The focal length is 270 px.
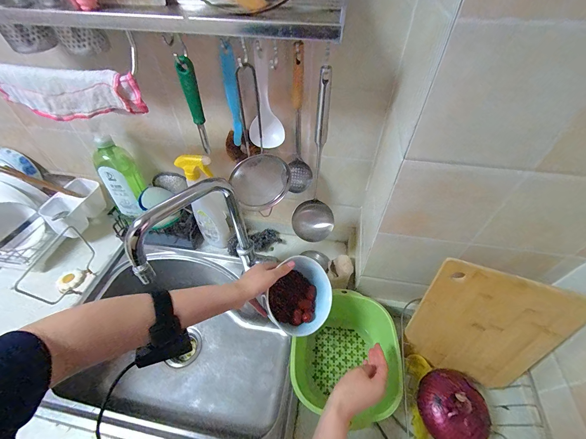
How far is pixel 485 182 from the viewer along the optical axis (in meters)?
0.350

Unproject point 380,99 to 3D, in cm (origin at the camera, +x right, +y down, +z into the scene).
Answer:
(16.4, -22.5, 50.1)

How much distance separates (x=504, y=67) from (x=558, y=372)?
1.658 feet

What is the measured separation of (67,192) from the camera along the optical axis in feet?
2.435

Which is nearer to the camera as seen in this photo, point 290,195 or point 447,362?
point 447,362

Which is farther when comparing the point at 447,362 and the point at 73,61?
the point at 447,362

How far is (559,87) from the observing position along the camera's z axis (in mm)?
261

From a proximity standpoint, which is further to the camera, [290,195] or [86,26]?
[290,195]

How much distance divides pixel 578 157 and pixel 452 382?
40.7cm

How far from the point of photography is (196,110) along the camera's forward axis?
1.516 ft

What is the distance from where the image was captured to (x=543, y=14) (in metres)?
0.225

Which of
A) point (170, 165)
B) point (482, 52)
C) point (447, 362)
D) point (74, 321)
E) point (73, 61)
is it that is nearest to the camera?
point (482, 52)

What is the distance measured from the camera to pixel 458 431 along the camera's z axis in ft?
1.444

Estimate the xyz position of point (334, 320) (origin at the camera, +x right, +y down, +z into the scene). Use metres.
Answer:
(0.095, 0.233, 0.620)

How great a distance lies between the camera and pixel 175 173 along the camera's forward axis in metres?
0.732

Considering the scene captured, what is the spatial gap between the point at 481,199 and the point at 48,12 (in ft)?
2.194

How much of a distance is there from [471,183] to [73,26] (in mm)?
601

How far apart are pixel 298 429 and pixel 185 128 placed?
68.5 cm

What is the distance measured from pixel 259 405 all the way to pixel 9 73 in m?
0.843

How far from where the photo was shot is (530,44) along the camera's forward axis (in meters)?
0.242

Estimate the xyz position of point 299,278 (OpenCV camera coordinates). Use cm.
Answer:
(1.3, 12.1, 54.8)

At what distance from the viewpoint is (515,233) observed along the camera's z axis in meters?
0.412

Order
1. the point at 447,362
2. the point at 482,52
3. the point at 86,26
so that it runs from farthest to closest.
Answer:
the point at 447,362
the point at 86,26
the point at 482,52
